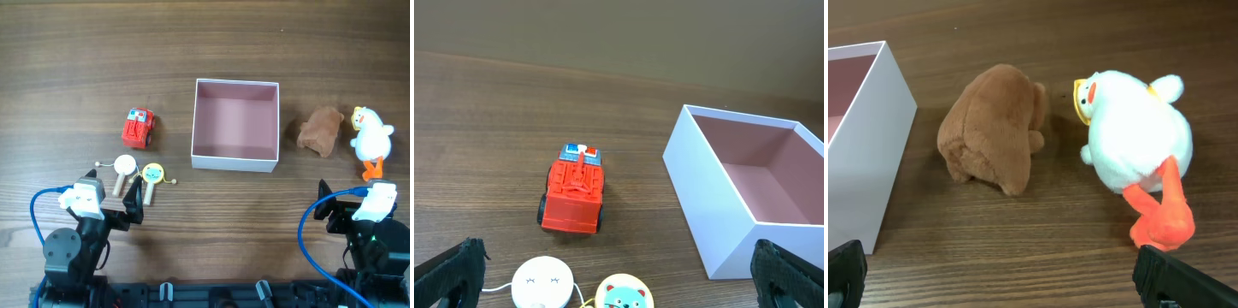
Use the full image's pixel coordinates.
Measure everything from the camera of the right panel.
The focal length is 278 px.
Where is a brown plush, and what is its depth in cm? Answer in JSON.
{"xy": [989, 136], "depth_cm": 21.1}
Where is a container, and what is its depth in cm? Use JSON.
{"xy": [870, 162], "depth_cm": 24.2}
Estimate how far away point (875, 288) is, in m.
0.215
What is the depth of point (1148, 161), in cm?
19.1
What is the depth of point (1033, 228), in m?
0.230
